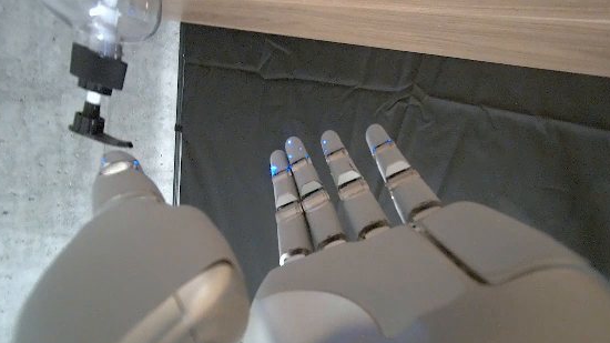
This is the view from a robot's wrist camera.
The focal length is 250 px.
(1) Range to the point at (262, 265), in mm? Roughly is fine. Leave out the unit.
Solution: 714
(2) What distance separates the point at (366, 118) from the camera, in mm? Roughly is fine. Leave out the unit.
Solution: 539
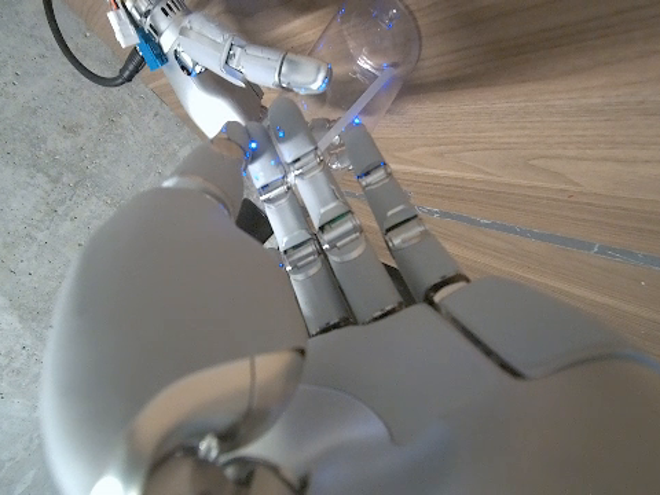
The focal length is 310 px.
(3) Range to the point at (409, 131), in mm? Roughly is fine. Leave out the unit.
Solution: 315
(4) What distance separates the point at (65, 230) from the camera, in mm? Roughly is fine. Leave out the unit.
Solution: 615
